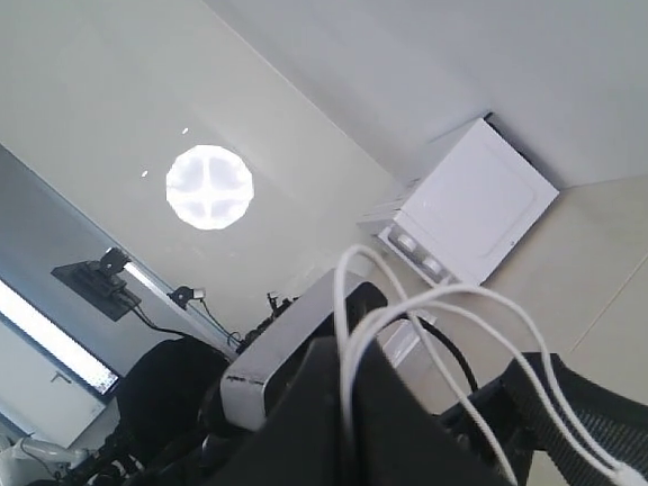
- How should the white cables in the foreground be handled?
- Move them gently, without pulling hard or bending them sharply.
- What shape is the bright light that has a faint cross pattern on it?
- Round, like a disc.
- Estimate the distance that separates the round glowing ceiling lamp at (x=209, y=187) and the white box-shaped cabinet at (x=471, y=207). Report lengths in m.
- 1.2m
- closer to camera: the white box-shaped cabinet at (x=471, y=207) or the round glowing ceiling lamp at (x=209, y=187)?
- the white box-shaped cabinet
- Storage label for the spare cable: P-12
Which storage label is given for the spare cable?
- The spare cable's storage label is P-12.
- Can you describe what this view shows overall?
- The view is tilted and shows a mostly pale indoor room. Dark equipment and white cables fill much of the foreground, with a white boxy unit behind them. A bright light shines on the left side, and a long bright strip of light is near the lower left edge.
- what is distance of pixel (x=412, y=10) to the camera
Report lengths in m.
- 1.2m
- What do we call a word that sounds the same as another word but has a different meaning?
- It is called a homophone.
